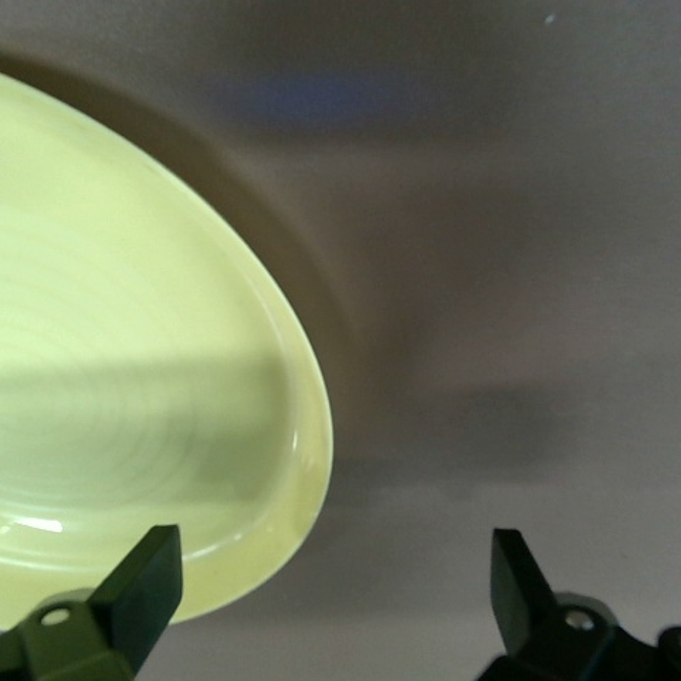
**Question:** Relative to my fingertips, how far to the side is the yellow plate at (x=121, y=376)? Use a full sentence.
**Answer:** With respect to the gripper tips, the lateral displacement of the yellow plate is 2.5 inches to the left.

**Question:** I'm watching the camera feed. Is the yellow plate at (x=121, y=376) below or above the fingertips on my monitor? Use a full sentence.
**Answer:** The yellow plate at (x=121, y=376) appears above the fingertips in the picture.

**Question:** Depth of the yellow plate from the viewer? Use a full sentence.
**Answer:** The camera sees the yellow plate at a depth of 6.2 inches.

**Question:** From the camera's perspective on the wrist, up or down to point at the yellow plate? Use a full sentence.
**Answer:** In my own camera frame, to point at the yellow plate I have to go up.

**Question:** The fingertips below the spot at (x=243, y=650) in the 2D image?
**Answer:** No.

